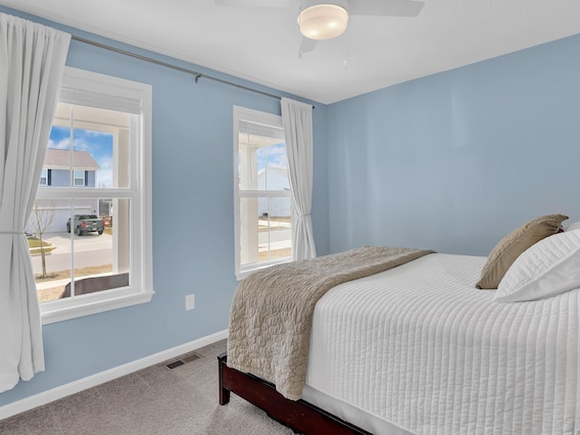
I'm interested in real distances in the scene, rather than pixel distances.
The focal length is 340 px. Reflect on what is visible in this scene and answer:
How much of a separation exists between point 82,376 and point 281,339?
1.58m

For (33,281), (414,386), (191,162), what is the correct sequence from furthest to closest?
(191,162) → (33,281) → (414,386)

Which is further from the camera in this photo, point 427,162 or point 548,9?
point 427,162

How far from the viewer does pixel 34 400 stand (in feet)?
6.75

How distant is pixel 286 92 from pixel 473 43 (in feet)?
5.94

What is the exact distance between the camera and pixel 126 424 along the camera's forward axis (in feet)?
6.18

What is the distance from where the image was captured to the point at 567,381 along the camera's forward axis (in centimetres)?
96

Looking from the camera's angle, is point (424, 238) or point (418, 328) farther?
point (424, 238)

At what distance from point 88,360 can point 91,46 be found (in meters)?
2.16

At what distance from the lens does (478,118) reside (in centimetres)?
305

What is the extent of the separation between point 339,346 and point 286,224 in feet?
8.07

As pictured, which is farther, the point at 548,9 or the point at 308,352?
the point at 548,9

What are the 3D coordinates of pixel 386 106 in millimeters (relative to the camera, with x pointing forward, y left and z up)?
(3666, -1037, 1191)

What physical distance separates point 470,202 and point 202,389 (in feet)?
8.89

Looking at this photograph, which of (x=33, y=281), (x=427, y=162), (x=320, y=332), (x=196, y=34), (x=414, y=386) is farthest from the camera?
(x=427, y=162)

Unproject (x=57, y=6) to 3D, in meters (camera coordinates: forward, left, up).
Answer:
(2.05, 1.41, 1.28)

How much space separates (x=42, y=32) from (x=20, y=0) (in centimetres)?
18

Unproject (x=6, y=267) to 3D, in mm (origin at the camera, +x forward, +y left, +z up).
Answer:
(1898, 1595, -279)

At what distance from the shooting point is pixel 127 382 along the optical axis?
92.3 inches

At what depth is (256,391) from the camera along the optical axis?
1812 mm

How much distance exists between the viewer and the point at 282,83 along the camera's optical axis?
3462 mm

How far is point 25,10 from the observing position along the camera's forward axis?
81.3 inches

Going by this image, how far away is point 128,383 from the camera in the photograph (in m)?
2.33
